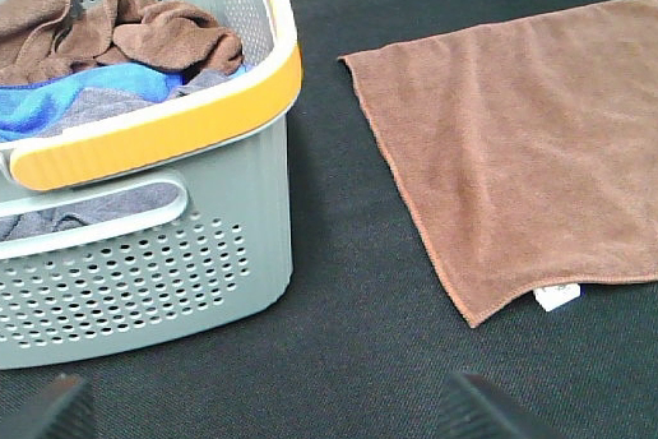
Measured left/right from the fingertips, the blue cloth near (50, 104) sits 15.5 cm left.
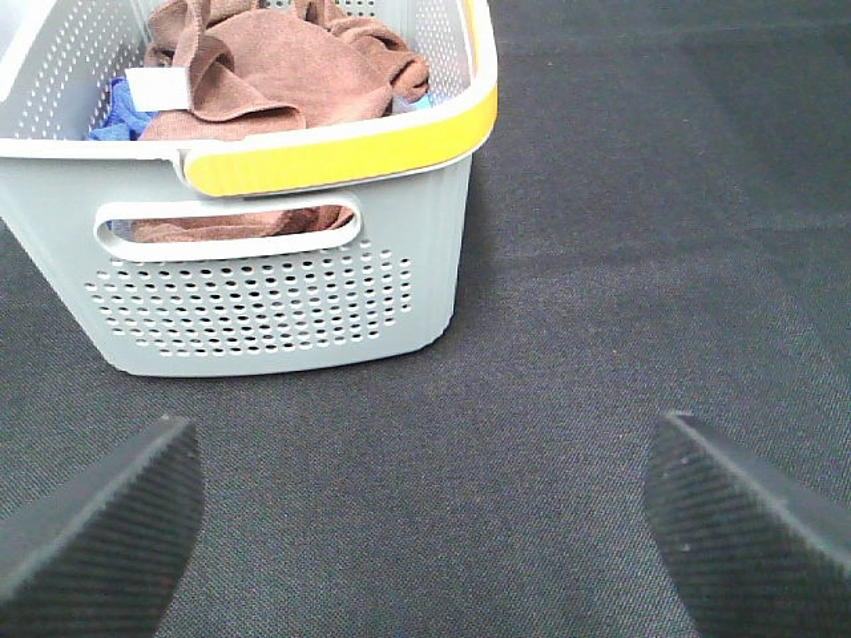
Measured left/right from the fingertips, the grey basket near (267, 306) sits 8.1 cm left.
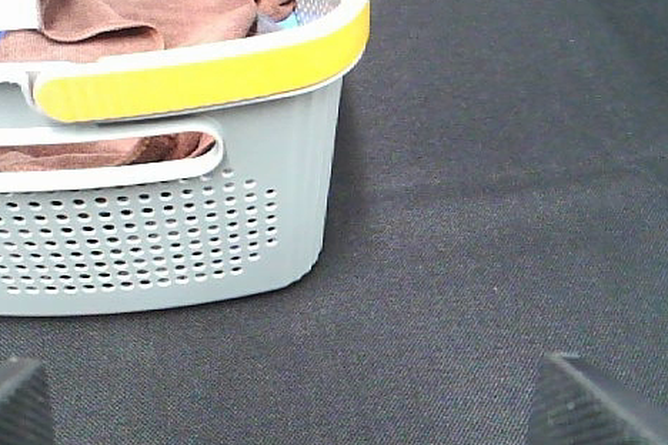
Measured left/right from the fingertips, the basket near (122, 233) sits 8.1 cm left.
